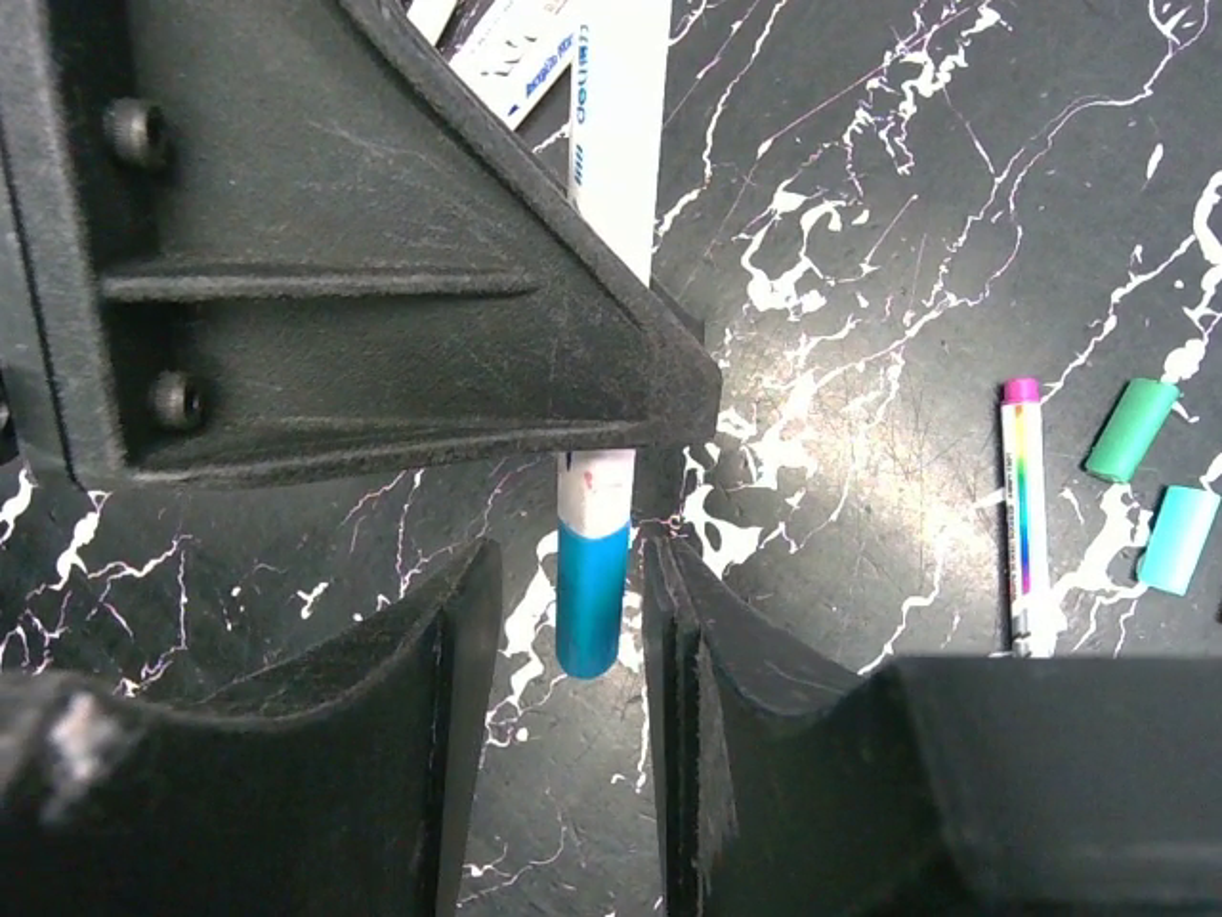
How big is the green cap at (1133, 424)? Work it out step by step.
Physical span ≈ 3.1 cm
Opposite edges: (1103, 478), (1158, 382)
Span in the image = √((1158 - 1103)² + (478 - 382)²) = 111 px
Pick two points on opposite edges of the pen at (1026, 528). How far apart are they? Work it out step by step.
Physical span ≈ 7.3 cm
Opposite edges: (1020, 378), (1030, 627)
Span in the image = √((1030 - 1020)² + (627 - 378)²) = 249 px
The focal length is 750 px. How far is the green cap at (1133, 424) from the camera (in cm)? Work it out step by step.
Distance from the camera = focal length × physical span / span in the image = 750 × 3.1 / 111 = 20.9 cm
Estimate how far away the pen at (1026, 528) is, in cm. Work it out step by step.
Distance from the camera = focal length × physical span / span in the image = 750 × 7.3 / 249 = 22.0 cm
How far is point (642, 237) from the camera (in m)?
0.107
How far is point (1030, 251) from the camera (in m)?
0.229
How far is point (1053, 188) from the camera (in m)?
0.228
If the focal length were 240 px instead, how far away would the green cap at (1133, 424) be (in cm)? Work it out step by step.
Distance from the camera = focal length × physical span / span in the image = 240 × 3.1 / 111 = 6.7 cm
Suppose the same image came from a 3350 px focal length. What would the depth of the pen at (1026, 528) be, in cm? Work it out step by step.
Distance from the camera = focal length × physical span / span in the image = 3350 × 7.3 / 249 = 98.2 cm
